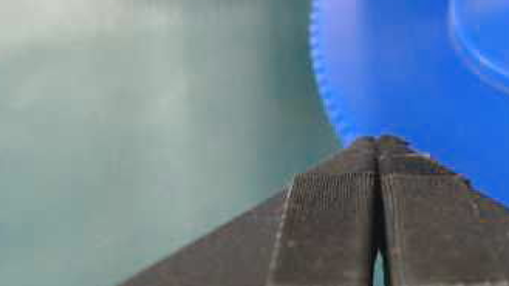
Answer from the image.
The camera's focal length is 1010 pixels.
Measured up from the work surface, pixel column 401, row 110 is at 2.0 in.
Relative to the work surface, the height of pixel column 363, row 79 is 2.1 in.
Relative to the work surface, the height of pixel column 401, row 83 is 2.1 in.
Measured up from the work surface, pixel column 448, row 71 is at 2.1 in.
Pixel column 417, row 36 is 2.1 in above the work surface.
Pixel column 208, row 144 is 0.0 in above the work surface.
